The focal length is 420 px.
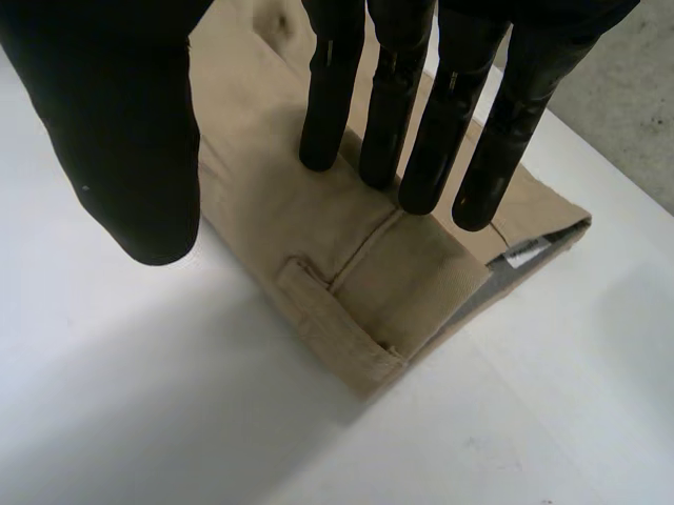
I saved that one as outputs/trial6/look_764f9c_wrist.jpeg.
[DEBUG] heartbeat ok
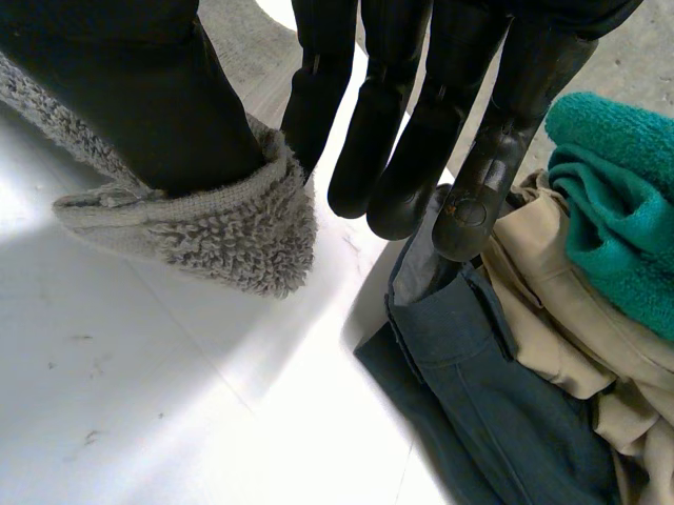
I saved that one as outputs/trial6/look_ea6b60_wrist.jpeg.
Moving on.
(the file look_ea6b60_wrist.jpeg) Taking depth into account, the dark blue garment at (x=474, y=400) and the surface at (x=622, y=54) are 52.3 centimeters apart.
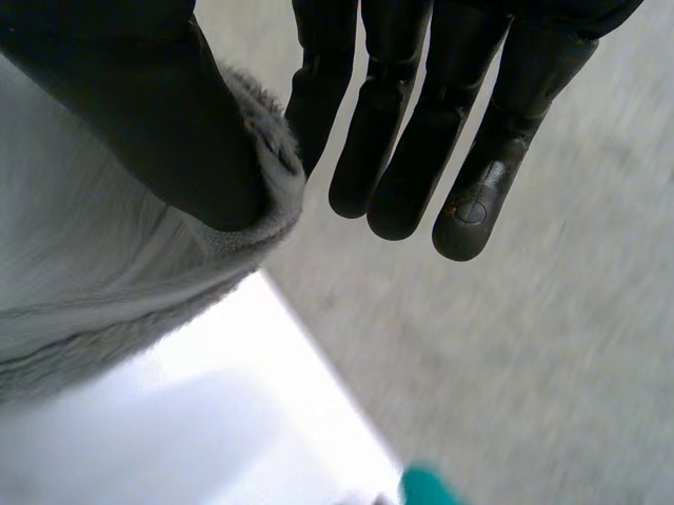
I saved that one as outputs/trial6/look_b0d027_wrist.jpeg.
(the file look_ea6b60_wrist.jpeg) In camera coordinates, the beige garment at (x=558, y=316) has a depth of 21.1 centimeters.
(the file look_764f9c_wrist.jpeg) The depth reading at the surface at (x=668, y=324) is 35.6 centimeters.
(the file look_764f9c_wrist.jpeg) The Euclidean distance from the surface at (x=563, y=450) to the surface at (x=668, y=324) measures 22.3 centimeters.
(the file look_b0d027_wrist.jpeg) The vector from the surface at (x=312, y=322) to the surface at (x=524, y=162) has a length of 44.5 centimeters.
